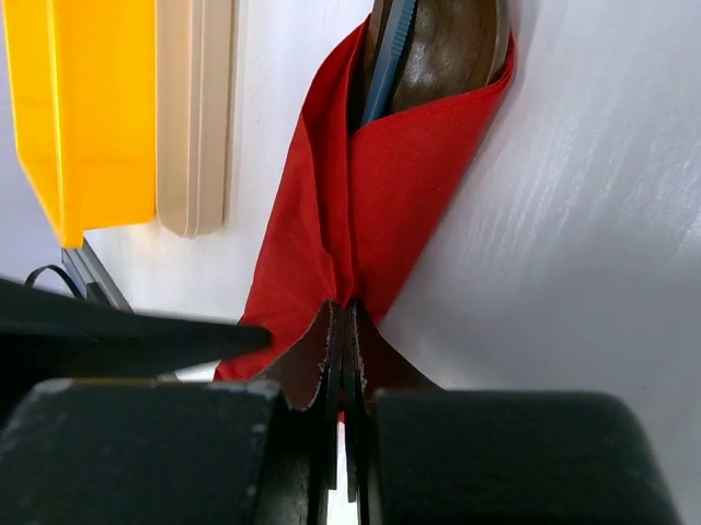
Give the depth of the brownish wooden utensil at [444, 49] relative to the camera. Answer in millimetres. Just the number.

113

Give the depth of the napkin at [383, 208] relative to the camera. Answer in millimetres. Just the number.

129

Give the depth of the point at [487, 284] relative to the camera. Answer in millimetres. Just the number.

120

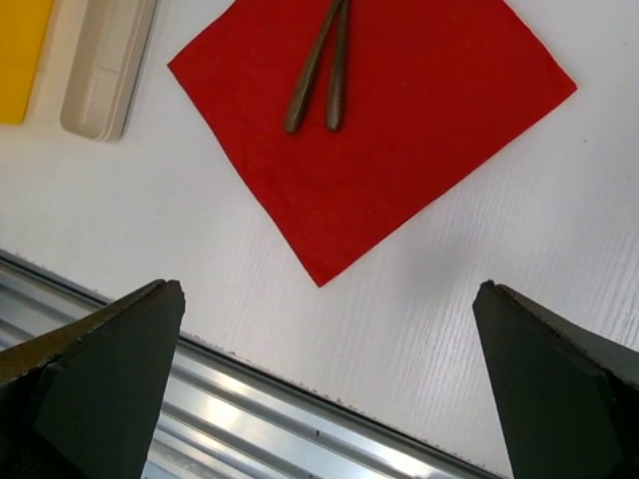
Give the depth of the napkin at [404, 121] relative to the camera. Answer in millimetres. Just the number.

323

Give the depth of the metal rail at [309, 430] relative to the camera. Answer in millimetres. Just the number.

356

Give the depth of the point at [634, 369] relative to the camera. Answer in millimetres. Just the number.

83

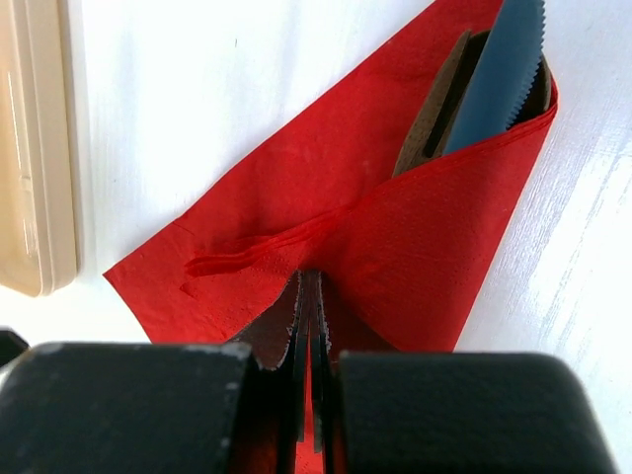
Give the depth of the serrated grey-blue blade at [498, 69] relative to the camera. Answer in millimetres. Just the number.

101

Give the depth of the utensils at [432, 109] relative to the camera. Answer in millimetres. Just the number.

113

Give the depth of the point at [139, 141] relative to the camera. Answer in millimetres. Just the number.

173

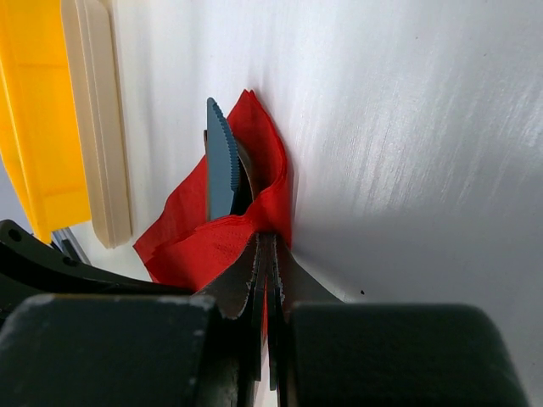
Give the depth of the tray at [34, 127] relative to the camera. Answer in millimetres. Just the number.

296

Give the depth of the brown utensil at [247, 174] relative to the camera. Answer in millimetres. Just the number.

146

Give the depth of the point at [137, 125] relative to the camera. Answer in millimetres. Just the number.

248

